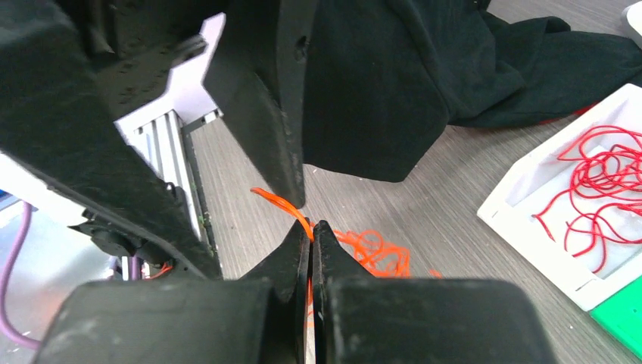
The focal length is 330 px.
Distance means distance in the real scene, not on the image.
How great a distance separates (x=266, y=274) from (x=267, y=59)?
0.224 feet

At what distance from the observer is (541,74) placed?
1.322ft

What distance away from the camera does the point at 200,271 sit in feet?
0.41

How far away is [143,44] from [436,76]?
9.57 inches

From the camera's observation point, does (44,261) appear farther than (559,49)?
Yes

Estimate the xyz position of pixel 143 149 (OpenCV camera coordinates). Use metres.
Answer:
(-0.327, -0.068, 0.614)

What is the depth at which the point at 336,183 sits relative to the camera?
0.45 metres

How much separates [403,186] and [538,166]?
0.483ft

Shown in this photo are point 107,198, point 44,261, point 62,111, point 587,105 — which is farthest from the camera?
point 44,261

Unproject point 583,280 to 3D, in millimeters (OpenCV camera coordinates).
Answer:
(223, 79, 271)

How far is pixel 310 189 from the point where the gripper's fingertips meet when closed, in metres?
0.30

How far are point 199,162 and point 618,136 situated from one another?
1.822 feet

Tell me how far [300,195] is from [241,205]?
340 millimetres

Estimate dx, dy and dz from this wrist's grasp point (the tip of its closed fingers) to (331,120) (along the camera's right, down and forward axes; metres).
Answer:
(0.016, -0.073, 0.129)

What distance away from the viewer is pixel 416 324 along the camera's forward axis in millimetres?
32

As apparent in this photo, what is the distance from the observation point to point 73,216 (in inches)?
12.76

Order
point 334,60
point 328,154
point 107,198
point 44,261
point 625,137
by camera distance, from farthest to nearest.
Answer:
point 44,261 > point 625,137 > point 328,154 > point 334,60 > point 107,198

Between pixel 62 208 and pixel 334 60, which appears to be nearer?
pixel 334 60

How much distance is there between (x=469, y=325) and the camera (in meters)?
0.03

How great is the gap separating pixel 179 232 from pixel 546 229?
0.33 meters

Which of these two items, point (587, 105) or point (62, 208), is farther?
point (587, 105)

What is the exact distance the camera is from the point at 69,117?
65mm

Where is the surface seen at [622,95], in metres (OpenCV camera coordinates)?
(0.291, -0.086, 0.309)

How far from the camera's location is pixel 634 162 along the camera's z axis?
32.6 centimetres

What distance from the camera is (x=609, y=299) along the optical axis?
0.839 ft

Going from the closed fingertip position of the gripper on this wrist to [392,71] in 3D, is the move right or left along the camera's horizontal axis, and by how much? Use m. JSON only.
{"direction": "right", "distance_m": 0.063}

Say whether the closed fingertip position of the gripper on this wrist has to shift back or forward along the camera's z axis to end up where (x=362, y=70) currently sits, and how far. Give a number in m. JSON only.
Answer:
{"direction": "forward", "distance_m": 0.097}
